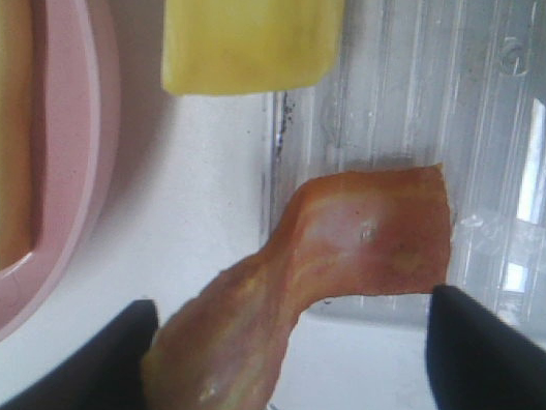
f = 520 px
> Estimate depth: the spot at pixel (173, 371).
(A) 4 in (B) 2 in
A
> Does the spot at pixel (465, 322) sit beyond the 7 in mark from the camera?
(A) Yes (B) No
B
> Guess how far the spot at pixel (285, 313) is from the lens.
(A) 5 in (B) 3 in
A
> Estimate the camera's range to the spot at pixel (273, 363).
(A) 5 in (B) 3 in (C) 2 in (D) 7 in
A
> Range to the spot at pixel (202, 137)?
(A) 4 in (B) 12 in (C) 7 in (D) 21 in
C
